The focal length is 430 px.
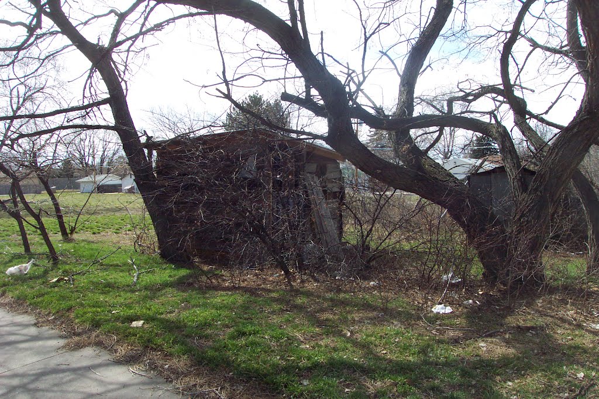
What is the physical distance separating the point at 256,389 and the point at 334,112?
3967mm

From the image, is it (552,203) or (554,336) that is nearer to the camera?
(554,336)

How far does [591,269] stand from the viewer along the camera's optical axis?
6824 mm

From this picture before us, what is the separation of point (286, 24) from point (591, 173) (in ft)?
33.1

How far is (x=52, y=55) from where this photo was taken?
8602 millimetres

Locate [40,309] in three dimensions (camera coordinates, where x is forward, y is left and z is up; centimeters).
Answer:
(561, 341, -144)

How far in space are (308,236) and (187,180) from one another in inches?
87.6

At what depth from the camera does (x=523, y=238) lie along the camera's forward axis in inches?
223

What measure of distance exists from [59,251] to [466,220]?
26.4 ft

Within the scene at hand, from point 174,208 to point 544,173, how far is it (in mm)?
5996

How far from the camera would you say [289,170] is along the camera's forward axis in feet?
24.3

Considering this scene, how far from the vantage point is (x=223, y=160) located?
23.8ft

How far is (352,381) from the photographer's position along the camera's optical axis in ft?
11.6

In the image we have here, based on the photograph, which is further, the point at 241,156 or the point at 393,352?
the point at 241,156

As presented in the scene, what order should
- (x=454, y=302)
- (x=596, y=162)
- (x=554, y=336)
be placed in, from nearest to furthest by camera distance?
(x=554, y=336) < (x=454, y=302) < (x=596, y=162)

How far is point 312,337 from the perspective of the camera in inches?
177

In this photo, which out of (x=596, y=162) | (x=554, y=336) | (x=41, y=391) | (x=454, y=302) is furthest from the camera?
(x=596, y=162)

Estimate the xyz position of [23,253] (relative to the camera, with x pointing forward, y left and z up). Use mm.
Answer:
(8430, 5451, -1061)

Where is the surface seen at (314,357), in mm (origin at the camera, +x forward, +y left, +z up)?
(3941, -138, -1462)

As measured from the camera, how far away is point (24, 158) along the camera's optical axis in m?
7.63

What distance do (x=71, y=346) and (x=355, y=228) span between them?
4.61 meters

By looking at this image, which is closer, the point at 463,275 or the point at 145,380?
the point at 145,380

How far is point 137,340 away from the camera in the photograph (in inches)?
174
